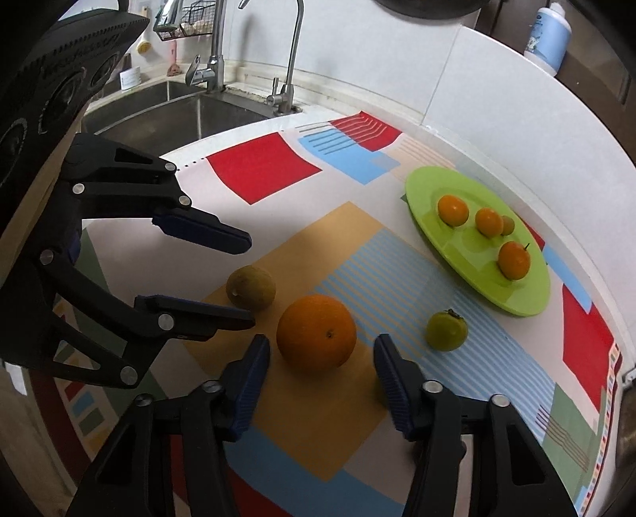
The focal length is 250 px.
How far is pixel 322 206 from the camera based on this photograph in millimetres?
211

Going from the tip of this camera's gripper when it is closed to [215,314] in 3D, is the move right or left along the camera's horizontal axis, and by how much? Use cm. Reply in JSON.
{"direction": "left", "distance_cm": 4.9}

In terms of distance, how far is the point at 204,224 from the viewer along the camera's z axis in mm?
119

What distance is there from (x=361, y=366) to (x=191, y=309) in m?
0.099

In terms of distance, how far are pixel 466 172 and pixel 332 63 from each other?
320 mm

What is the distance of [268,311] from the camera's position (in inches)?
5.75

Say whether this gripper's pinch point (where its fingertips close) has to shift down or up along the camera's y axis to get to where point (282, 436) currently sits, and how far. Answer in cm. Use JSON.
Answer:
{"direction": "down", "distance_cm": 4.8}

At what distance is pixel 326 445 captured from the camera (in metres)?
0.107

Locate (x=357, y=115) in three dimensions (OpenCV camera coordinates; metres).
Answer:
(0.059, -0.266, 0.347)

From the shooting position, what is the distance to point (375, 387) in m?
0.130

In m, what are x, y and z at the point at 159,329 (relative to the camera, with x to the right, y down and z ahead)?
(-0.064, 0.022, 0.079)

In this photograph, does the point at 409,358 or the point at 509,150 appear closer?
the point at 409,358

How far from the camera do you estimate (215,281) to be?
150mm

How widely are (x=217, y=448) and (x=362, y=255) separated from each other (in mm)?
162

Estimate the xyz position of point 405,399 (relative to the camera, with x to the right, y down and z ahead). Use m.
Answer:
(0.029, 0.044, 0.075)

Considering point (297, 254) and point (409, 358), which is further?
point (297, 254)

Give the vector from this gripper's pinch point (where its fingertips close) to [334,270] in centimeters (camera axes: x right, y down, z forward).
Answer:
(0.8, -3.9, 4.4)

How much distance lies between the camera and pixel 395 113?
33.1 centimetres

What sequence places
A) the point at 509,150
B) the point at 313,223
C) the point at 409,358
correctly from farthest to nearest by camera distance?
1. the point at 509,150
2. the point at 313,223
3. the point at 409,358

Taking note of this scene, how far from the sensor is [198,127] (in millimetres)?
509

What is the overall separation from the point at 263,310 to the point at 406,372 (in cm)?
9.1

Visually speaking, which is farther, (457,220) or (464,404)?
(457,220)

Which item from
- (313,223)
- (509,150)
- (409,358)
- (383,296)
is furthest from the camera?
(509,150)

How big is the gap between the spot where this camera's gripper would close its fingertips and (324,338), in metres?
0.020

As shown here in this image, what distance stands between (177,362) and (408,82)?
1.497 ft

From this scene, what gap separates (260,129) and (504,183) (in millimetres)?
367

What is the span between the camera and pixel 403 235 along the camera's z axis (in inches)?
8.28
